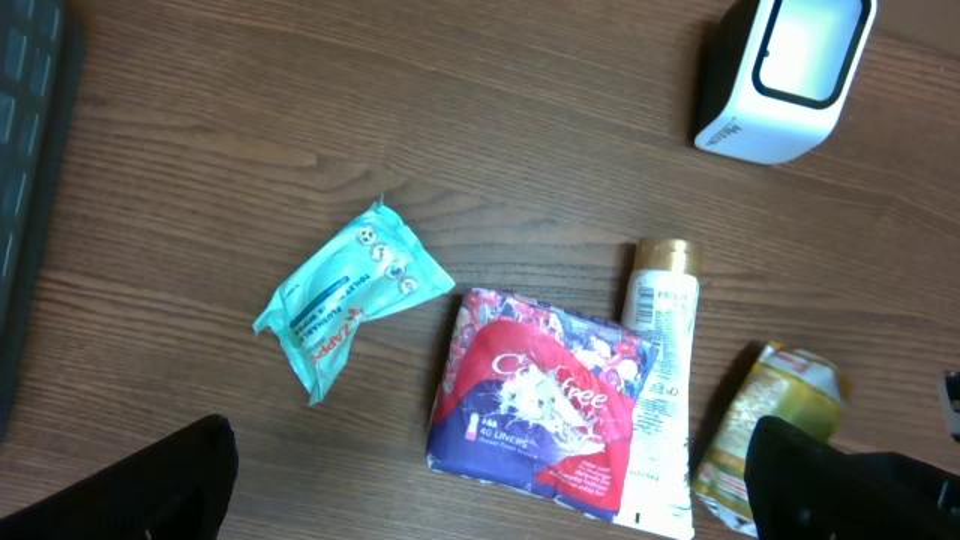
How far is the teal packet laterally from where the fingertips are?

7 cm left

How far is the white printed plastic tube laterally from where the fingertips are?

13 cm right

How much more must the gripper move forward for its fingers to be level with the white printed plastic tube?

23 cm

How far forward until the jaws are level with the teal packet?

23 cm

